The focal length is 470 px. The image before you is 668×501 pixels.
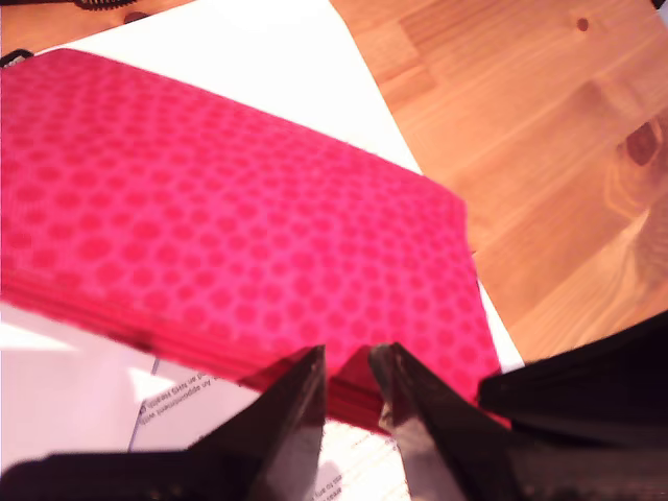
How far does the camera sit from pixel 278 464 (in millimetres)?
83

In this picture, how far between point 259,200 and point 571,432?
0.395 ft

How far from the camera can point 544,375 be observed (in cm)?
14.1

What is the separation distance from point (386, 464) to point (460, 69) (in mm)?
231

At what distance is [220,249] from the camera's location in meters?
0.148

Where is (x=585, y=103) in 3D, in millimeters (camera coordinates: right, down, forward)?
(162, -101, 315)

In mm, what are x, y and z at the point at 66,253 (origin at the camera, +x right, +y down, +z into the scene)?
(-80, -1, 138)

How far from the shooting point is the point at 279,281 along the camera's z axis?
0.480ft

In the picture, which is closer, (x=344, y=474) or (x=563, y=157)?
(x=344, y=474)

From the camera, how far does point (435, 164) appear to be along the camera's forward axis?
27.5 centimetres

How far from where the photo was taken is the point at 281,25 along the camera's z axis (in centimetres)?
26.1

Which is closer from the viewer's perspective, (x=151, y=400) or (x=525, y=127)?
(x=151, y=400)

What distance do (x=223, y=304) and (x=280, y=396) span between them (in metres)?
0.044

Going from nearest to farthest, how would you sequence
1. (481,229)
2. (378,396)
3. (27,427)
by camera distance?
(378,396) → (27,427) → (481,229)

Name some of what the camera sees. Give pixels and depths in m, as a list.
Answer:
- zipper (210, 360): 0.132 m

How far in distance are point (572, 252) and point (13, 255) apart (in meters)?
0.284

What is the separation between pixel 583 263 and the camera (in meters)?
0.294

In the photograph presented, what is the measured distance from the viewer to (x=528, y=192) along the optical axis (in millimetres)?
291
